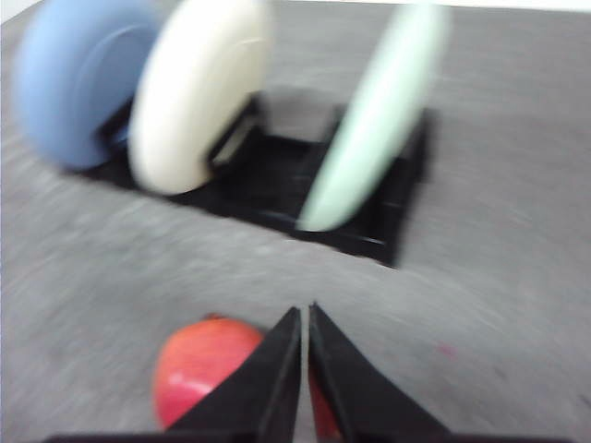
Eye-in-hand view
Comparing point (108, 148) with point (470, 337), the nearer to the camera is point (470, 337).
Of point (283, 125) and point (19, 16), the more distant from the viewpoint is point (19, 16).
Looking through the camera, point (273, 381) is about 8.2 cm away.
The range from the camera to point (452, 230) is 37.0 cm.
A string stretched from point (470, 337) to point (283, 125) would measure 31.1 cm.
